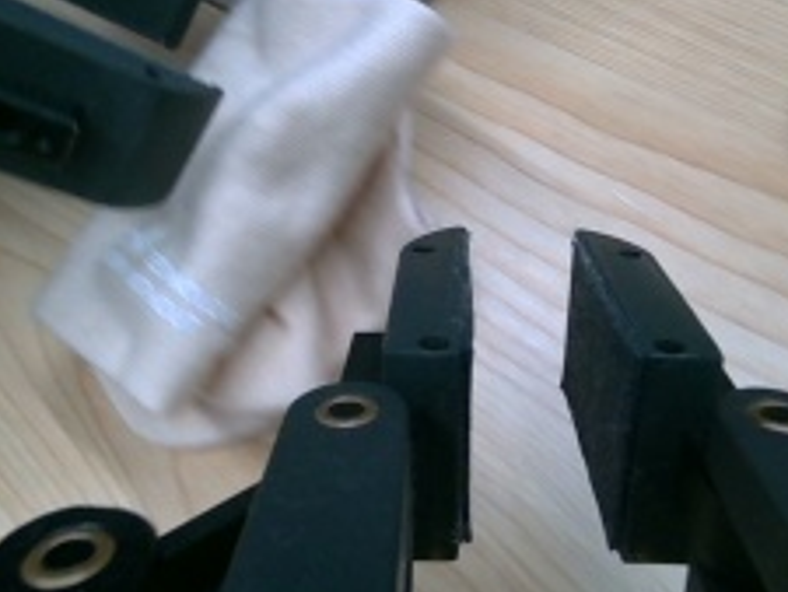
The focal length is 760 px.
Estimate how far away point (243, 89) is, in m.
0.128
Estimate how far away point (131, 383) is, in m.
0.131
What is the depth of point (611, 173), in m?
0.170
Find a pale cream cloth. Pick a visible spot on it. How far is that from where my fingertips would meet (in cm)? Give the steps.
Where the fingertips would meet: pixel (517, 313), depth ≈ 11.2 cm
Pale cream cloth: pixel (215, 292), depth ≈ 12.9 cm
Ahead = object depth - fingertip depth = 12.9 - 11.2 = 1.7 cm
Right of the fingertips ≈ -5.0 cm
Down from the fingertips ≈ -0.3 cm
Distance = √(ahead² + right² + down²) = √(1.7² + (-5.0)² + (-0.3)²) = 5.3 cm
